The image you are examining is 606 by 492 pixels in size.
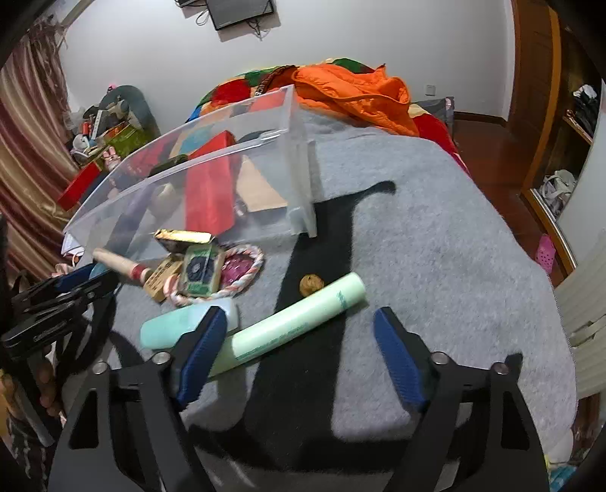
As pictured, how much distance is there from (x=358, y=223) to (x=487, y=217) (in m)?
0.110

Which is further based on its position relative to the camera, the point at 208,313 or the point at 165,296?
the point at 165,296

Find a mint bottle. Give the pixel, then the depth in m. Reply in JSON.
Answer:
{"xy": [178, 327], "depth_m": 0.121}

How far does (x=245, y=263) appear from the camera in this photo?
0.152 meters

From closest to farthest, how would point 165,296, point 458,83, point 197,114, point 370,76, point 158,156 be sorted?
point 165,296 < point 158,156 < point 370,76 < point 197,114 < point 458,83

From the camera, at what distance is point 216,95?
0.676 metres

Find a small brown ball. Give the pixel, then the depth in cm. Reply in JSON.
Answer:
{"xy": [311, 285], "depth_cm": 12.6}

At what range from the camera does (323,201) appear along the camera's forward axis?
178 millimetres

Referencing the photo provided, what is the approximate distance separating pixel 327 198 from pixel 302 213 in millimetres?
40

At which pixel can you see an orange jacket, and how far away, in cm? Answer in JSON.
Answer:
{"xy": [356, 95], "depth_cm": 36.3}

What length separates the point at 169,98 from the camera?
132.8cm

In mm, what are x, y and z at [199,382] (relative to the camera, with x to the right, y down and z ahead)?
(-36, 48, 71)

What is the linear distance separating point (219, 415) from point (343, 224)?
0.140 metres

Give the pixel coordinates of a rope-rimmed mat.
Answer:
(242, 265)

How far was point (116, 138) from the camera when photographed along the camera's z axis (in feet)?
3.759

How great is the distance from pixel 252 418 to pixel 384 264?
11.3 centimetres

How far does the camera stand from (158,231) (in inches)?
5.91

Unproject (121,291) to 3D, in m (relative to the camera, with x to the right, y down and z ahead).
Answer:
(-0.167, 0.039, 0.173)

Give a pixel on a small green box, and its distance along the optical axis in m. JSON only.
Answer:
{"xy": [201, 271], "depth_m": 0.144}

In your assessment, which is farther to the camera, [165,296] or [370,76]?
[370,76]

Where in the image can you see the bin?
(299, 151)

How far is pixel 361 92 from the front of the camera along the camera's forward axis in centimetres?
39.6

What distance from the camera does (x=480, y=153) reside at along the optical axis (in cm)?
116.8
